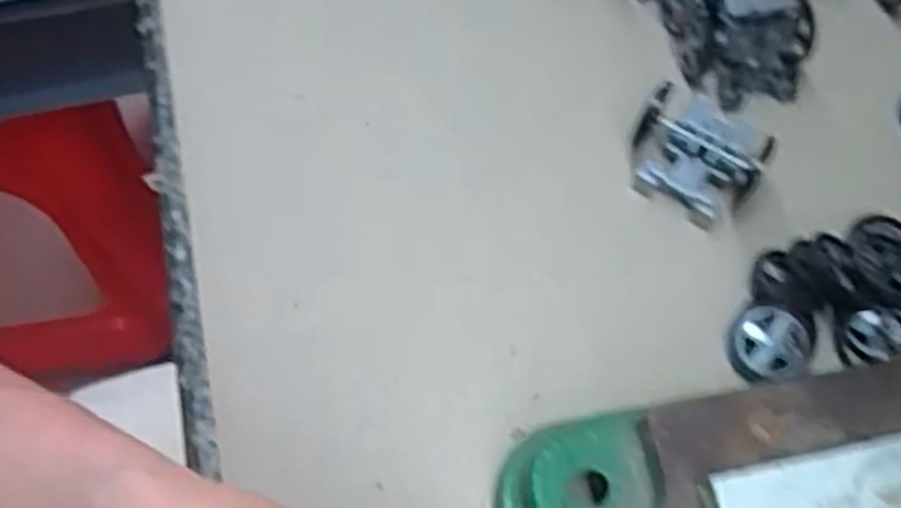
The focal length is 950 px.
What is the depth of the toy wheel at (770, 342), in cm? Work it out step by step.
Edge pixels: (725, 342), (815, 342)
True size ≈ 3.0 cm
Apparent size = 815 - 725 = 90 px
Distance from the camera = focal length * true size / apparent size = 950 * 3.0 / 90 = 31.7 cm
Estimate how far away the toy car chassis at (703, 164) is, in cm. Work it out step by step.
Edge pixels: (636, 124), (753, 189)
True size ≈ 5.0 cm
Apparent size = sqrt((753 - 636)^2 + (189 - 124)^2) = 134 px
Distance from the camera = focal length * true size / apparent size = 950 * 5.0 / 134 = 35.4 cm
